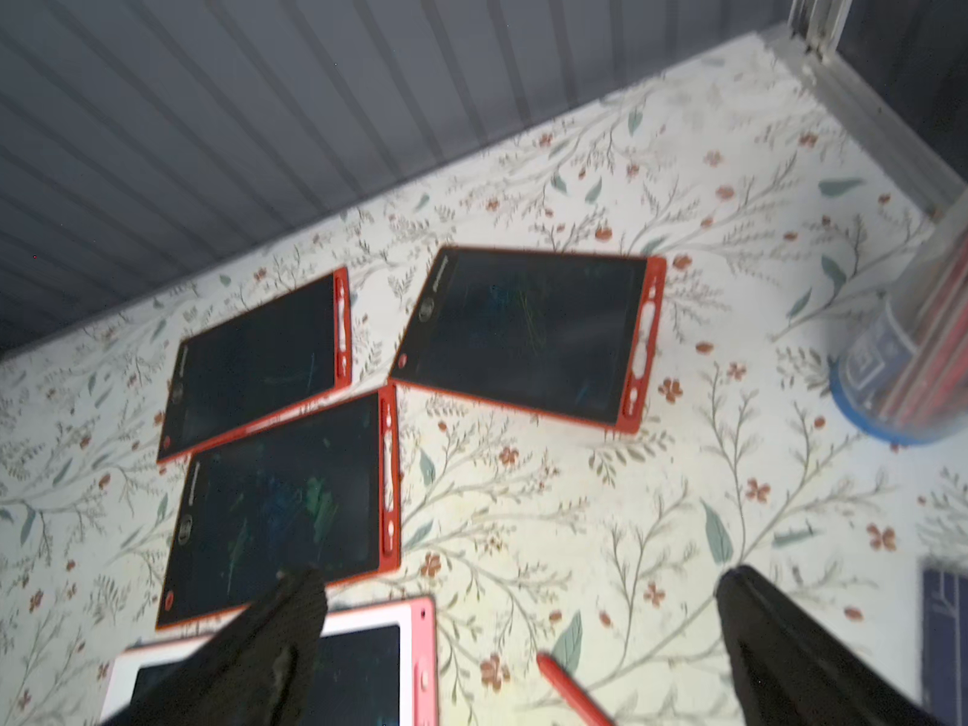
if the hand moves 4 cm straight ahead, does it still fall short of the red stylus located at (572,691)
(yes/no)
Yes.

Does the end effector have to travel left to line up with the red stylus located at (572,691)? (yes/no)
No.

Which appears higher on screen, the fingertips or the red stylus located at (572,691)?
The fingertips.

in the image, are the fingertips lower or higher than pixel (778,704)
Higher.

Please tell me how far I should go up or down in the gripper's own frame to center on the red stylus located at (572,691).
17.8 cm down.

